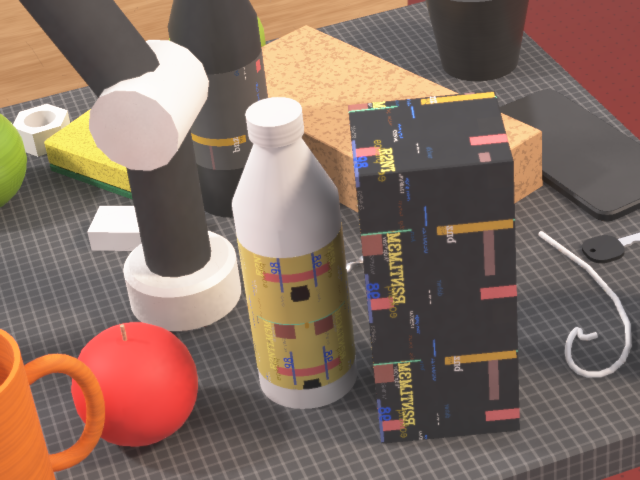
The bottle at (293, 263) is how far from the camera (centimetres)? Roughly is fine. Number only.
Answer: 81
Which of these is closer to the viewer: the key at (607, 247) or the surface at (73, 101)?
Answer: key at (607, 247)
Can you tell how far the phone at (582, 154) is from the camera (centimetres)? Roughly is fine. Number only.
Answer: 104
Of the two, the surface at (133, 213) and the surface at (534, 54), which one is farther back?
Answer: surface at (534, 54)
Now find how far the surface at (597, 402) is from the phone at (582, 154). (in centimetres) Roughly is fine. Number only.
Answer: 25
